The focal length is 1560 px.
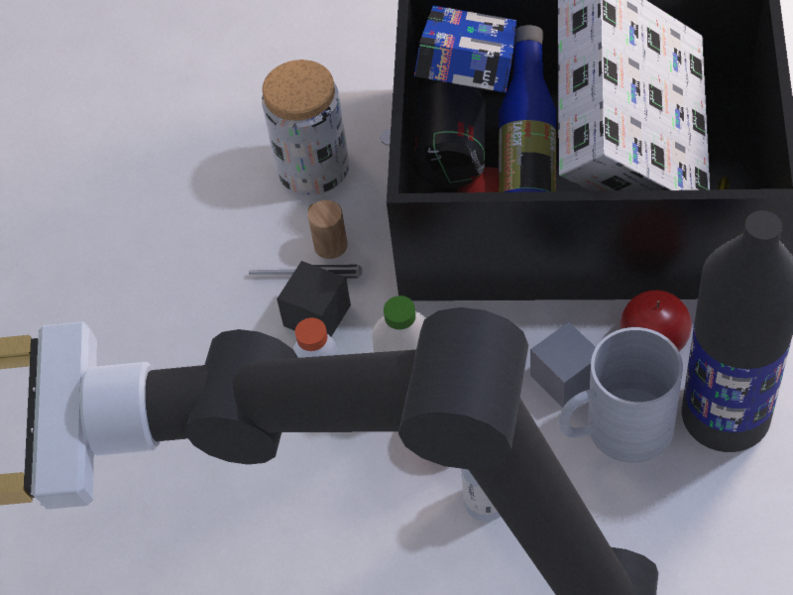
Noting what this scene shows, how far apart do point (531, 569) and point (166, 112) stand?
715mm

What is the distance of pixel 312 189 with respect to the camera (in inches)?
67.93

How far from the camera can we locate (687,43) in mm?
1634

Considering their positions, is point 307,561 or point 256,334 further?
point 307,561

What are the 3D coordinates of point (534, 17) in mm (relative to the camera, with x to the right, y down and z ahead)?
(151, -306, 1697)

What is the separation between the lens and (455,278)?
1610mm

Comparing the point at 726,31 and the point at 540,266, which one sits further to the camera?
the point at 726,31

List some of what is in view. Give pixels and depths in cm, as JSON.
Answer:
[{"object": "jar", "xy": [305, 127], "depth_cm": 163.9}, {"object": "cylinder", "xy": [327, 229], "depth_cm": 164.3}]

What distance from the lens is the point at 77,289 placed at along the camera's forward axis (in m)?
1.690

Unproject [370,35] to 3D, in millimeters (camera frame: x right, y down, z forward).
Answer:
(-32, -315, 1871)

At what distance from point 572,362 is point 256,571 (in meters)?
0.368

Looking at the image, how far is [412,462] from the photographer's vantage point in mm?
1540

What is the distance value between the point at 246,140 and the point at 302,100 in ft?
0.586

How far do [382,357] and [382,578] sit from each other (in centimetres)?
49.0

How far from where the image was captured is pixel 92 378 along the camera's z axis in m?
1.176

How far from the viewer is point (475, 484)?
1.439m

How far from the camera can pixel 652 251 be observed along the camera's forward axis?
1557 mm

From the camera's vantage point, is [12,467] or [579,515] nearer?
[579,515]
